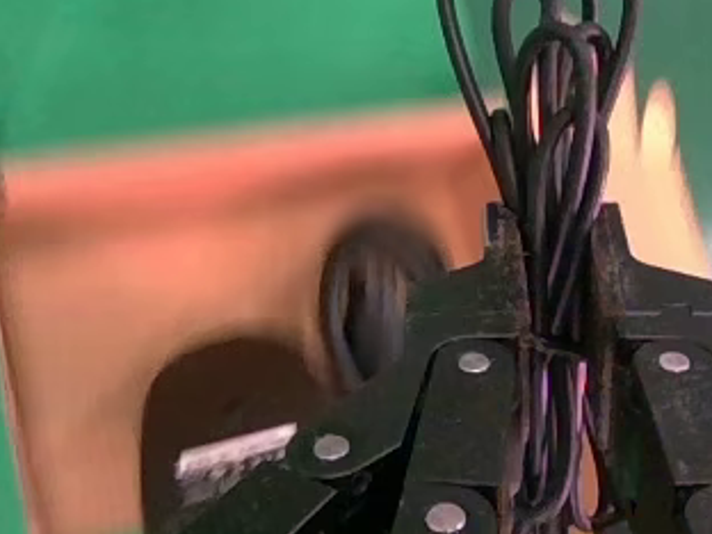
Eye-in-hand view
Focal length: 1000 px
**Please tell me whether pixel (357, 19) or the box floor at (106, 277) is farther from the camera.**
Farther: pixel (357, 19)

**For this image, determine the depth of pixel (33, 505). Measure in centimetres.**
About 31.6 cm from the camera.

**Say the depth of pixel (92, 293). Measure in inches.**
13.2 in.

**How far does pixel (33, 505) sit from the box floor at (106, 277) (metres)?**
Around 0.073 m, point to point.

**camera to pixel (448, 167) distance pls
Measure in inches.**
The camera is 15.1 in from pixel (448, 167).

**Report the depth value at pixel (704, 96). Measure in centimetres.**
Pixel (704, 96) sits about 136.3 cm away.

